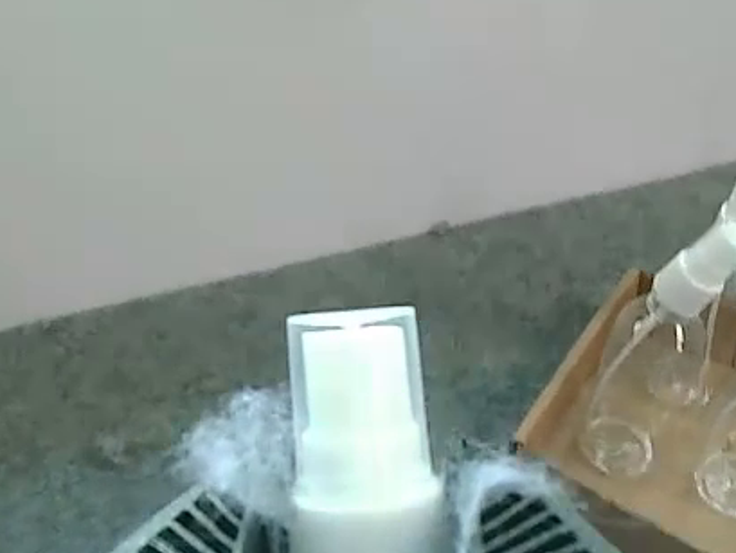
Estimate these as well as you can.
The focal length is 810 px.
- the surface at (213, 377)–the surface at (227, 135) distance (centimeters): 14.1
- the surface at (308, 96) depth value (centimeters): 47.7
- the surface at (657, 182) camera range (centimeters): 60.6
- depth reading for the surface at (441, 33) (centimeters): 48.0
